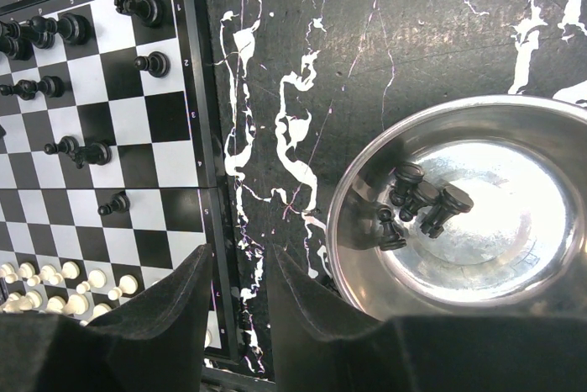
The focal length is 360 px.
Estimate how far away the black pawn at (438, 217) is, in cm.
19.2
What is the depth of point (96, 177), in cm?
28.3
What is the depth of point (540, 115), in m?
0.149
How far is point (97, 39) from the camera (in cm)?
24.6
